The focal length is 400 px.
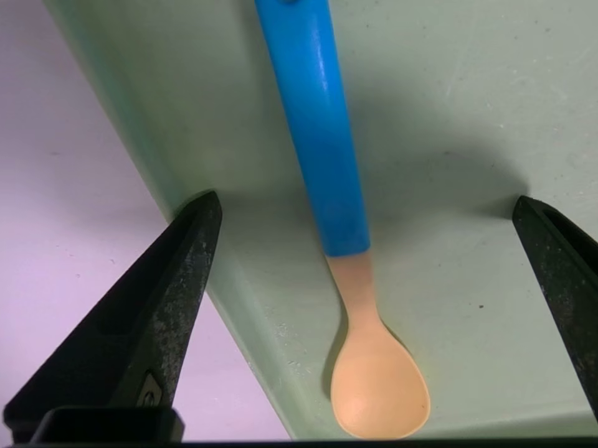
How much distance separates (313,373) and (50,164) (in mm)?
124

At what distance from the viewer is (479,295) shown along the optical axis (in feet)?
0.47

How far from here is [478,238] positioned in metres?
0.13

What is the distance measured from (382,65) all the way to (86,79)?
79mm

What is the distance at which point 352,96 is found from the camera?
0.362 feet

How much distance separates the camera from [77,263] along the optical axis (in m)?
0.15

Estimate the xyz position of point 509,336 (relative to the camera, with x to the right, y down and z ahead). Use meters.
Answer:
(0.084, 0.045, 0.153)

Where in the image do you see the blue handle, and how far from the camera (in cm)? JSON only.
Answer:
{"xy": [319, 130], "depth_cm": 10.5}

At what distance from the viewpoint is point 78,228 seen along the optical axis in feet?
0.46

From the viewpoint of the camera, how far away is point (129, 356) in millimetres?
72

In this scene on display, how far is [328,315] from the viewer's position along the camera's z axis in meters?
0.15

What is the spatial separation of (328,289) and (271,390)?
0.06 meters

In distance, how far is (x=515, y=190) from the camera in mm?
119

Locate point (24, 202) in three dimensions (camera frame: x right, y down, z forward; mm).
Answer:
(-88, -7, 137)

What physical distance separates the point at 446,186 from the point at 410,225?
0.02 metres

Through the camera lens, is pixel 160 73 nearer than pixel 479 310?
Yes

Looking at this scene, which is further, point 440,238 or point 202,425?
point 202,425

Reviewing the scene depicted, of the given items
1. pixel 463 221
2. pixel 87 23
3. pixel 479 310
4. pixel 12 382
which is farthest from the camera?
pixel 12 382
